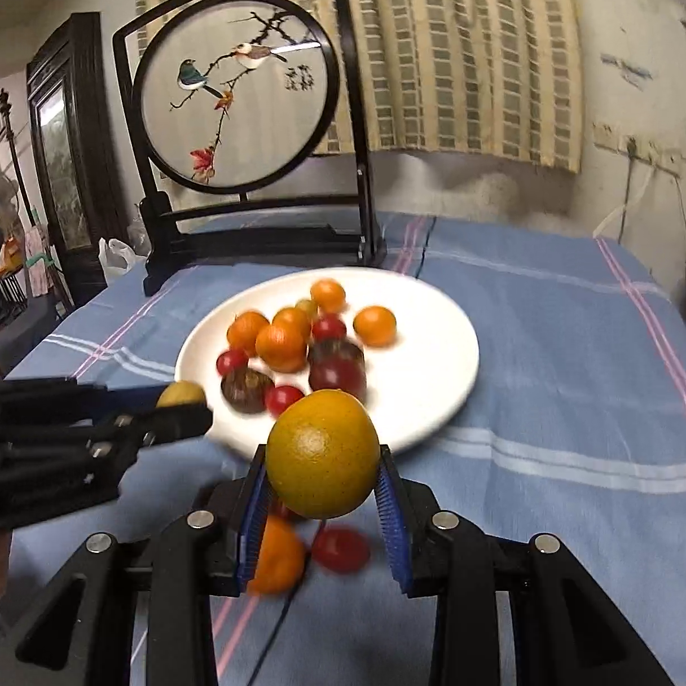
Query: checking depth order, the red tomato or the blue cloth nearer the camera? Reply in plain English.
Result: Out of the red tomato and the blue cloth, closest to the camera is the red tomato.
Query: How far away does the plate sit from the point where this was shot? A rough figure will do. Reply in plain English.
Result: The distance between the lens and the plate is 30 centimeters.
Query: Please work out how wide the yellow-orange citrus is. A rough figure will do. Reply in plain English.
Result: Side to side, the width of the yellow-orange citrus is about 4 centimeters.
